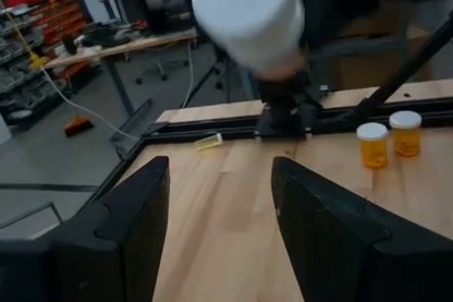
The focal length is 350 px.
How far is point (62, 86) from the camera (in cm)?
431.4
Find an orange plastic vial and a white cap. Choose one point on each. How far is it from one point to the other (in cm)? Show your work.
Orange plastic vial: at (371, 132), depth ≈ 58.8 cm
White cap: at (405, 120), depth ≈ 58.3 cm
Difference in the image plane ≈ 5.8 cm
Depth difference = 58.8 - 58.3 = 0.5 cm
Straight-line distance = √(difference in the image plane² + depth difference²) = √(5.8² + 0.5²) = 5.8 cm
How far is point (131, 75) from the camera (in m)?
4.371
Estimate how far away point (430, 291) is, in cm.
4.7
